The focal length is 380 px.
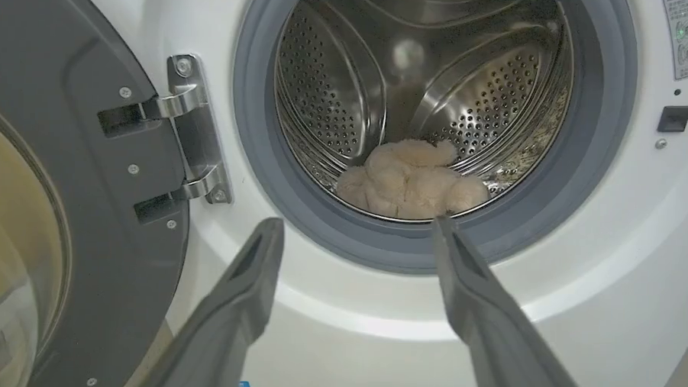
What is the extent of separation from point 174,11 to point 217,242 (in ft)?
0.721

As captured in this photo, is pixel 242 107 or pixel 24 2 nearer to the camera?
pixel 24 2

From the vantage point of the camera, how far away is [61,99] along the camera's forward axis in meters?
0.257

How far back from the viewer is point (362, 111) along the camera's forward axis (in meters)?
0.652

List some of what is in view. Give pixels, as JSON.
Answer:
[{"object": "drum", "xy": [353, 79]}]

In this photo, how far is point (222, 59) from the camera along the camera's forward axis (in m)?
0.327

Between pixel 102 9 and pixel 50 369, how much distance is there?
0.293 metres

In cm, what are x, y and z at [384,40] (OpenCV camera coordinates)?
(6.7, -25.9, 63.2)

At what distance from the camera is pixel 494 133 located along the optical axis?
68.9 centimetres

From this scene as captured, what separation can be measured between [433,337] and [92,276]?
34.0cm

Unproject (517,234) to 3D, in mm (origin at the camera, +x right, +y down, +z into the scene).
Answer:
(174, 42, 364)

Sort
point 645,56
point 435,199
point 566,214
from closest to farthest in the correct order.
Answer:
1. point 645,56
2. point 566,214
3. point 435,199

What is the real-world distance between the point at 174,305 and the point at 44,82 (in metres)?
0.275

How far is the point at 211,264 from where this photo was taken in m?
0.406

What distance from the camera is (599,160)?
12.54 inches

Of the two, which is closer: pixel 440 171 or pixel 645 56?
pixel 645 56

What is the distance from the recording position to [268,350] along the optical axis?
461 mm

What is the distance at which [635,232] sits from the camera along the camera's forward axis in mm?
344
